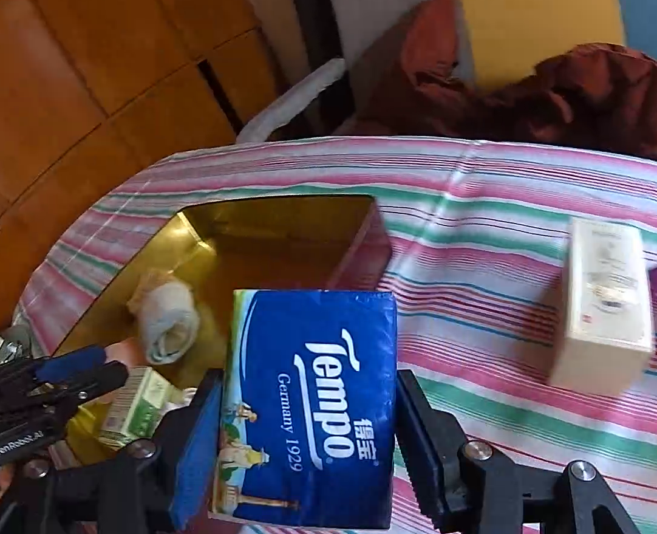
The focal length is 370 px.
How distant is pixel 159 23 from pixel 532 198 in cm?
121.7

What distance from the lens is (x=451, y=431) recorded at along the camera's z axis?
0.083 metres

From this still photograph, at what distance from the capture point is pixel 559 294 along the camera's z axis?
0.733 ft

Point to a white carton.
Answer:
(605, 304)

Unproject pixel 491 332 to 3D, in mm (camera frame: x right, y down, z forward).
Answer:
(105, 41, 222)

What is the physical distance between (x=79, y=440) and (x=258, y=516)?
25.9cm

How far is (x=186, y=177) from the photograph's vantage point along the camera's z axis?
2.148ft

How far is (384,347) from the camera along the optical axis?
10.5 cm

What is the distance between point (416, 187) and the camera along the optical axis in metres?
0.359

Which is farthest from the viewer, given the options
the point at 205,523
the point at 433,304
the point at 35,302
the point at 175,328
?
the point at 35,302

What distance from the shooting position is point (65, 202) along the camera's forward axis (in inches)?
32.58

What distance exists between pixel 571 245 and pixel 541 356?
0.069m

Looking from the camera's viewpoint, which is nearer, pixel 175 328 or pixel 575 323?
pixel 575 323

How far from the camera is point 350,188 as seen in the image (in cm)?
39.9

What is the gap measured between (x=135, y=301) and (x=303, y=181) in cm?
24.2

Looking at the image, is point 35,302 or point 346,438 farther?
point 35,302

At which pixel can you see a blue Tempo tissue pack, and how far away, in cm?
(311, 407), 9.8 cm

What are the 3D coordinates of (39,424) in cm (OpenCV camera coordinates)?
(-14.9, 8.1, 13.7)

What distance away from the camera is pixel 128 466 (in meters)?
0.062
